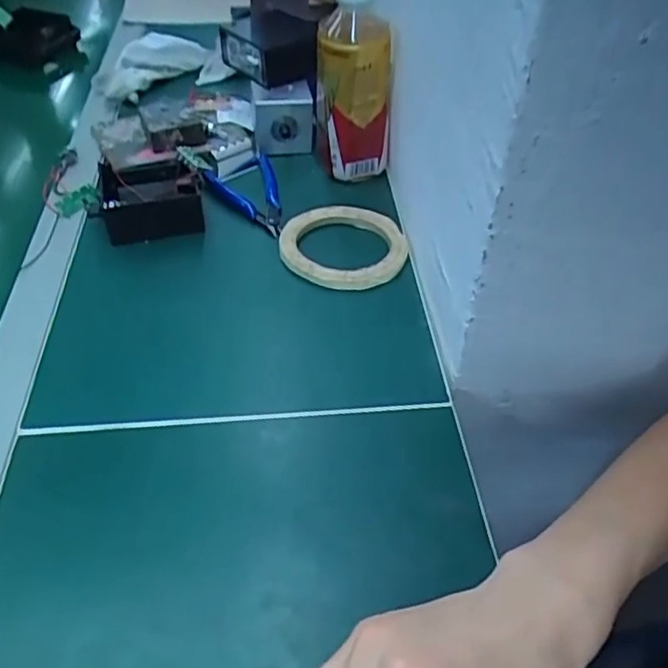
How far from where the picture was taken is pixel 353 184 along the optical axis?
646 mm

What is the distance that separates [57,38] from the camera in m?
0.905

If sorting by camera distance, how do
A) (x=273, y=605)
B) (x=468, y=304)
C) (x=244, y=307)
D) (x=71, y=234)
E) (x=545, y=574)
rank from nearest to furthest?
(x=545, y=574) < (x=273, y=605) < (x=468, y=304) < (x=244, y=307) < (x=71, y=234)

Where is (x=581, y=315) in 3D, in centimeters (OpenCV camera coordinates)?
(17.1, -1.3, 42.5)

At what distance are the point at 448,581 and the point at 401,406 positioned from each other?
0.420ft

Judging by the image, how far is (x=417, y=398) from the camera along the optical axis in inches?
17.51

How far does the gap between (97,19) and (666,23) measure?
149.7 centimetres

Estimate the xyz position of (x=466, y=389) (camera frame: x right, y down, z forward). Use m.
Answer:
(0.101, 0.042, 0.467)

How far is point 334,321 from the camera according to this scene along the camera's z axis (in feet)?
1.655

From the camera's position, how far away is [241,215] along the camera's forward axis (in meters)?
0.601

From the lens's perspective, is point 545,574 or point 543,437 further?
point 543,437

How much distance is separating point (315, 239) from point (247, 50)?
0.999 feet

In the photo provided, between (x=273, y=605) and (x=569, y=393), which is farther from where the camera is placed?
(x=569, y=393)

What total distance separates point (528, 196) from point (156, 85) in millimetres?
614

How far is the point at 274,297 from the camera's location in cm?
52.0

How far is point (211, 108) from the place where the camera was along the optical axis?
0.714m

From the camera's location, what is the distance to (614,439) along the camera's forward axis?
536 millimetres

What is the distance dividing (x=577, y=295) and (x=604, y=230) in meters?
0.055

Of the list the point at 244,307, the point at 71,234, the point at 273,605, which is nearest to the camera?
the point at 273,605

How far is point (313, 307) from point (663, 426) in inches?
10.62

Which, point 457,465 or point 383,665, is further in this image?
point 457,465

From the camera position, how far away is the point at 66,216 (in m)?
0.586

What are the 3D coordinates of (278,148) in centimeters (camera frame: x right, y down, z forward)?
(-5.9, -20.0, 66.5)
